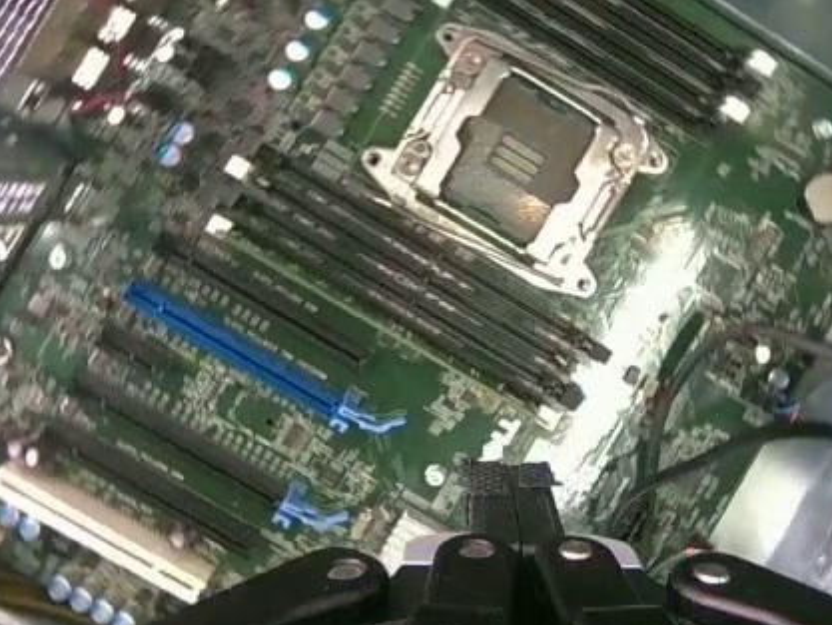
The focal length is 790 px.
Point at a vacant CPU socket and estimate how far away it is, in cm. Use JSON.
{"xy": [525, 144], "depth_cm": 30.7}
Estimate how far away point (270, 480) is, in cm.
29.9
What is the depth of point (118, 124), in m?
0.299
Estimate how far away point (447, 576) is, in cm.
10.0
